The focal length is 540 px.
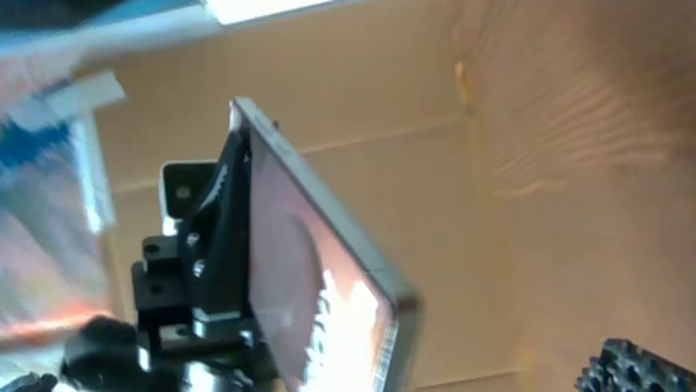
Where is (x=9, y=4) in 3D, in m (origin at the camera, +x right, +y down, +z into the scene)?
(-0.488, -0.277, 0.735)

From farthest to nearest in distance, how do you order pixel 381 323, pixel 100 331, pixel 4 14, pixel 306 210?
1. pixel 4 14
2. pixel 100 331
3. pixel 306 210
4. pixel 381 323

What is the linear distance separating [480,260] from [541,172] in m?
0.24

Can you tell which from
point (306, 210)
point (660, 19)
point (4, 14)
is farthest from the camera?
point (4, 14)

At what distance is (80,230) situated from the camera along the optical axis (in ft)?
2.58

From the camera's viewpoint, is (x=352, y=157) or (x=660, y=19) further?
(x=352, y=157)

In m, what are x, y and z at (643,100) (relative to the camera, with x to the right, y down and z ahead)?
(0.199, -0.065, 0.380)

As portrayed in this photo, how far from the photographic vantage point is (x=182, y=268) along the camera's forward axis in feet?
0.80

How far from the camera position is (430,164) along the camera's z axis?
2.657ft

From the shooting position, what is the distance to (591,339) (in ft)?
1.78

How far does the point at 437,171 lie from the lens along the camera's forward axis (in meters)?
0.81

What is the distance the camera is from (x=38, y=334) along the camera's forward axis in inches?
30.49

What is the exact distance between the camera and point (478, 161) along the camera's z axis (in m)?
0.81

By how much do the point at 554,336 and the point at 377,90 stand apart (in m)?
0.42

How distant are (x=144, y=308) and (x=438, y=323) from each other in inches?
24.16

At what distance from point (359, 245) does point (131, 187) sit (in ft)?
2.50

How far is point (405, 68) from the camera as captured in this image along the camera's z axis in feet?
2.70

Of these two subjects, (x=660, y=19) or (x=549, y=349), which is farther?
(x=549, y=349)

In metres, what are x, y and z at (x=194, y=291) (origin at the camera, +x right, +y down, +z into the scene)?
(-0.068, 0.042, 0.231)

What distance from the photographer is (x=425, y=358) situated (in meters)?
0.79

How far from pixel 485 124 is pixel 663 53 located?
0.41 m

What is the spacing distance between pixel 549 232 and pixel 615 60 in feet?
0.78

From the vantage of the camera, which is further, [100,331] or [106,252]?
[106,252]
